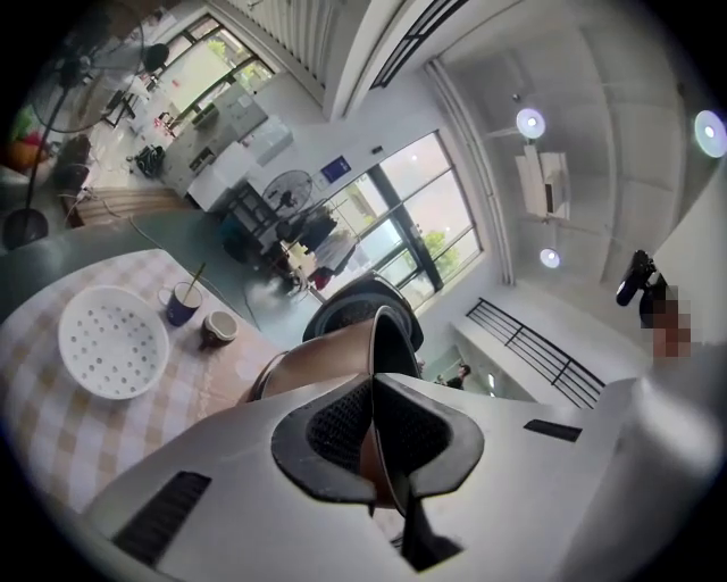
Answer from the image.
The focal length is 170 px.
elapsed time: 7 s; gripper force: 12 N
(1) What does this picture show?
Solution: It shows a gripper at a copper-coloured container beside a checked tablecloth holding a white bowl with holes and two small cups, in a bright, high-ceilinged room.
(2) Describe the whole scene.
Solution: A fisheye view shows a gripper with black jaws at a copper-coloured, pot-like container, next to a table with a checked cloth. On the cloth are a white bowl with holes in it, a dark blue cup with a stick in it and a small brown and white cup. Behind it is a bright room with fans, large windows, white cabinets and round ceiling lights.
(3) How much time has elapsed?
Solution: 7 seconds
(4) Not the pixel distance, the real one: how far is the brown cup seen at (216, 329) from the spot at pixel (381, 132)? Give it in cm.
Solution: Close to 357 centimetres.
